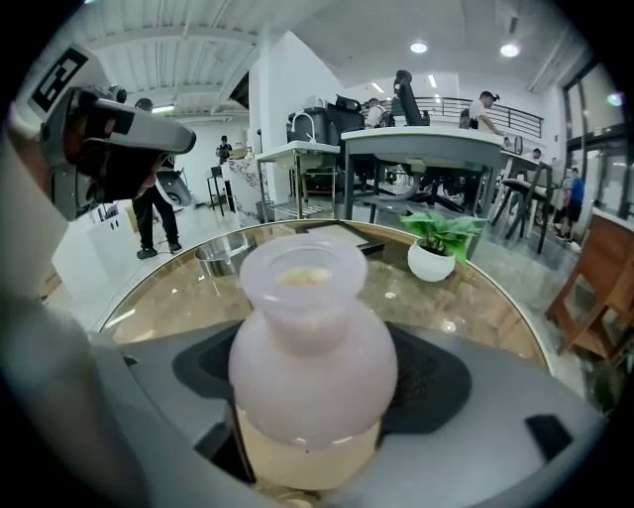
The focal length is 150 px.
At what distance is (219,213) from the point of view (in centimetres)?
253.9

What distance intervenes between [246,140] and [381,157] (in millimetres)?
5181

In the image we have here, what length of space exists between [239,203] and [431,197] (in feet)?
6.36

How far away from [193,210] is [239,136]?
2.69 metres

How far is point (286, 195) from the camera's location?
1829 millimetres

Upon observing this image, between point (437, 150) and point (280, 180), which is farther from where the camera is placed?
point (280, 180)

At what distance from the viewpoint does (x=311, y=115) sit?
51.08 inches

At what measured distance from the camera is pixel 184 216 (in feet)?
9.09

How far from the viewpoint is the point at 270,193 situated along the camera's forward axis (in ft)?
5.69

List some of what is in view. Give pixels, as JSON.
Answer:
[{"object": "frosted pale pink container", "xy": [311, 347]}]

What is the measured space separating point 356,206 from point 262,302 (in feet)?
4.21

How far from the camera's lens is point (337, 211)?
1388mm

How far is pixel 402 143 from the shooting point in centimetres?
48.1

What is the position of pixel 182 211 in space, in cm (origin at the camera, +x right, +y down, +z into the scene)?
(-383.1, -113.2, 333.2)

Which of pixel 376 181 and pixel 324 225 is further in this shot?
pixel 376 181

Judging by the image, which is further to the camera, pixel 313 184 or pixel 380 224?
pixel 313 184

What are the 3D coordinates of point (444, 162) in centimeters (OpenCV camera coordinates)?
(52.4, -36.9, 45.0)

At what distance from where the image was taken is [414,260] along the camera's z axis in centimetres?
17.1
